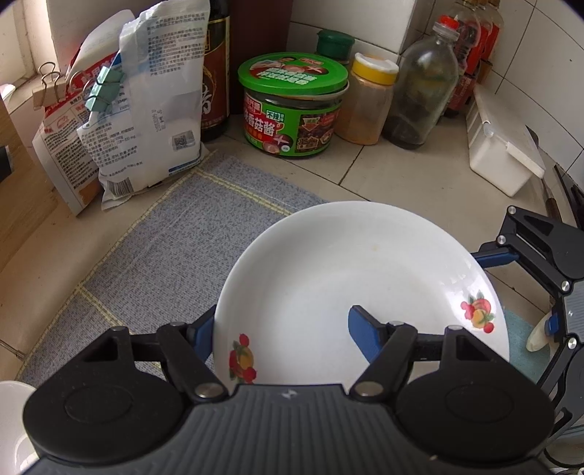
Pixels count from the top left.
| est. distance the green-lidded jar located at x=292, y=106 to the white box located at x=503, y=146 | 26.5 cm. |
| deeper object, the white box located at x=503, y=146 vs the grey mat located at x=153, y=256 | The white box. |
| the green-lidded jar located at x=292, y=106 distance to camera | 20.5 cm. |
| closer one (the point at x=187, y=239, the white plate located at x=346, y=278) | The white plate located at x=346, y=278. |
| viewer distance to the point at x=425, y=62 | 20.8 cm. |
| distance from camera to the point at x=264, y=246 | 14.2 cm. |
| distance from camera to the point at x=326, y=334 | 14.9 cm. |
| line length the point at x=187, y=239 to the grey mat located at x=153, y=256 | 2.9 cm. |
